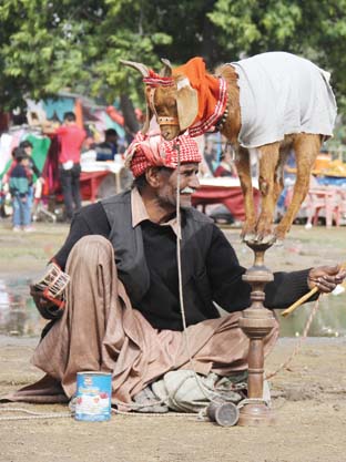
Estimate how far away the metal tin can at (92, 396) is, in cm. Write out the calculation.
Endpoints: (92, 371), (92, 421)
Physical size ≈ 22.7 cm
Size in the image = 421 - 371 = 50 px
Focal length ≈ 2150 px
Distance from the camera = focal length · physical size / size in the image = 2150 · 22.7 / 50 = 976.1 cm
